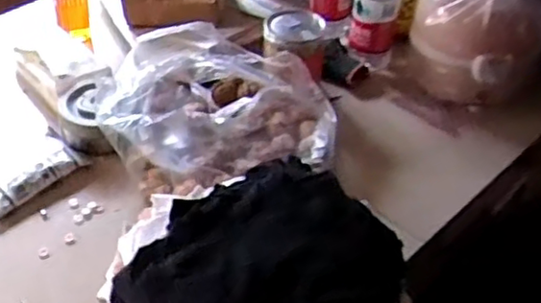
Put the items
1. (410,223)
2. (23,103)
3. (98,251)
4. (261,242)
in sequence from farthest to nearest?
(23,103) → (410,223) → (98,251) → (261,242)

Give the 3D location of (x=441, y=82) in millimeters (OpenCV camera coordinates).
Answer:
(222, -91, 909)

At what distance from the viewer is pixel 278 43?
34.15 inches

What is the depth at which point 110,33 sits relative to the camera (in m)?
1.077

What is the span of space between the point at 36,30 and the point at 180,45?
0.796 feet

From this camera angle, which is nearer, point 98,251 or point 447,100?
point 98,251

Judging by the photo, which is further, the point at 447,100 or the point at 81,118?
the point at 447,100

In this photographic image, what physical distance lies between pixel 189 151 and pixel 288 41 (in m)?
0.194

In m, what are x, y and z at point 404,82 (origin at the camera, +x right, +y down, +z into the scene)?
(0.179, -0.094, 0.932)

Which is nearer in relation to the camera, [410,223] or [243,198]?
[243,198]

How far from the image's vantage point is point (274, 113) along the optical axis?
865mm

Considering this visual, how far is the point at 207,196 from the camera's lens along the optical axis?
0.691 m

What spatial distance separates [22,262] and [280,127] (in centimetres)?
35.6

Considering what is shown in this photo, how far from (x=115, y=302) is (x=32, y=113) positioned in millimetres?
367

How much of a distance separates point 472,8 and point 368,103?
0.602 ft

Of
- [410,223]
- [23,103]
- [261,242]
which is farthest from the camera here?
[23,103]

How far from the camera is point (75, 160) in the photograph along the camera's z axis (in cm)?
80.4

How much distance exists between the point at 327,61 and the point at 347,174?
167 millimetres

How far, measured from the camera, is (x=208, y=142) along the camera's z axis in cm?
81.7

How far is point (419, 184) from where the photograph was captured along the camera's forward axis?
88.2 centimetres

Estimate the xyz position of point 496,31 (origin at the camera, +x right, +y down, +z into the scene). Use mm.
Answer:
(271, -147, 844)

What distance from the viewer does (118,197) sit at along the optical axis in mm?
791

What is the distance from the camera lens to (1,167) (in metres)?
0.781
